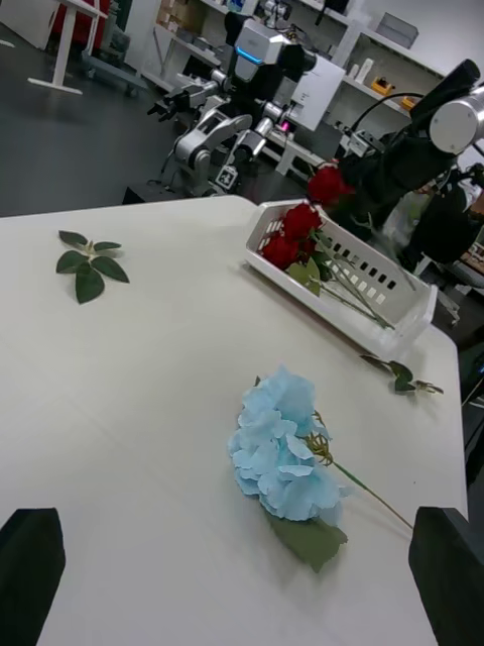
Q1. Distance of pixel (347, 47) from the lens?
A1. 4961 millimetres

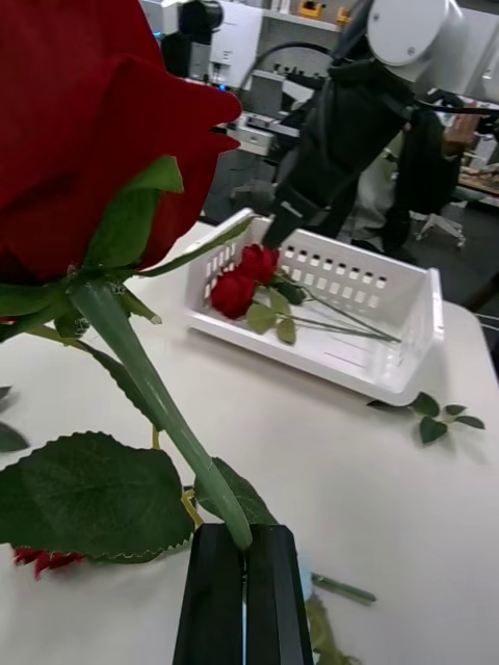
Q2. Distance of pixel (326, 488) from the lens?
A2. 441 millimetres

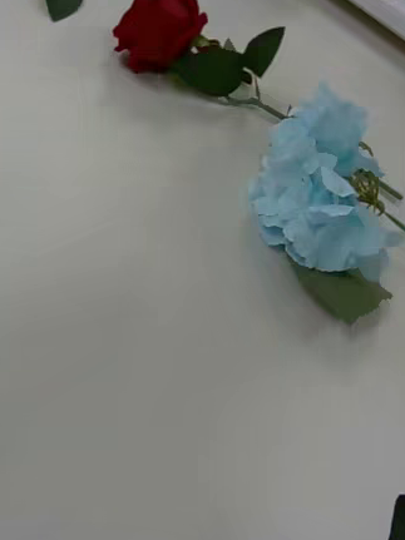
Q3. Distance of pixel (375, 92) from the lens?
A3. 567 millimetres

